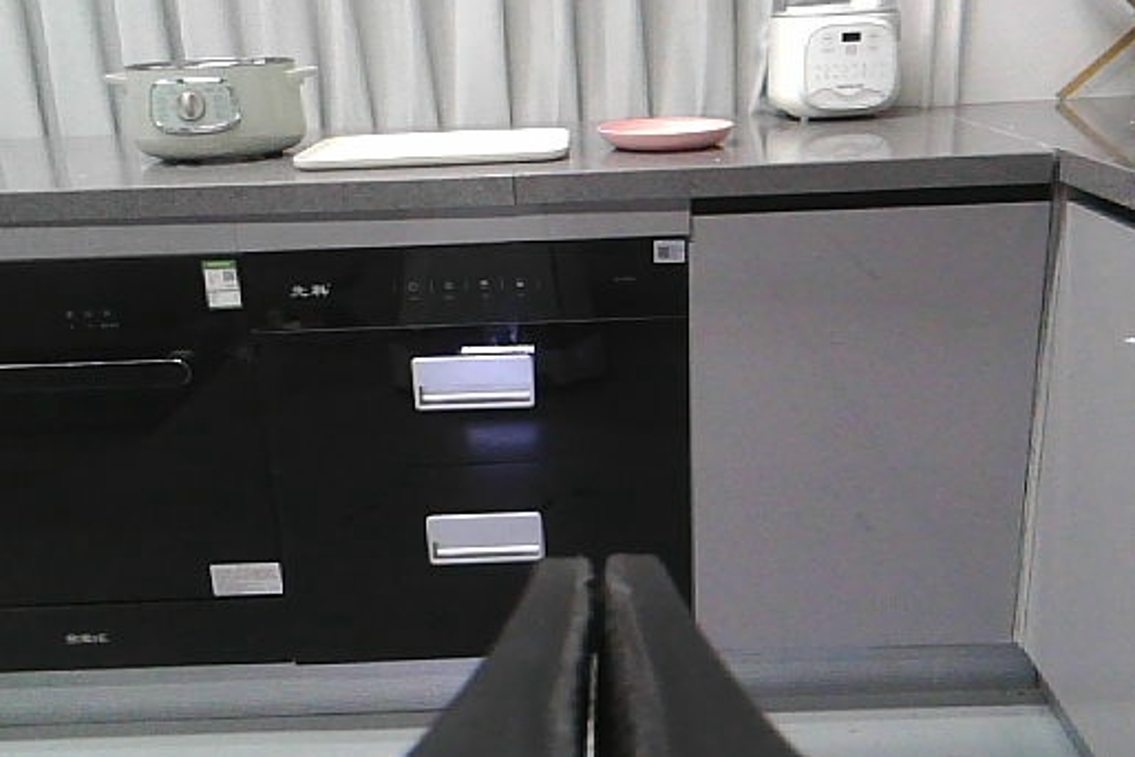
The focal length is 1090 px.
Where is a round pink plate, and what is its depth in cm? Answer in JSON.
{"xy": [648, 133], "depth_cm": 148.2}
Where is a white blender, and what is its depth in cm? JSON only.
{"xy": [833, 34], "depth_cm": 171.5}
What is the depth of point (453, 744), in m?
0.079
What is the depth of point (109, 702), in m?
1.657
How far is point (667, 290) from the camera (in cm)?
143.1
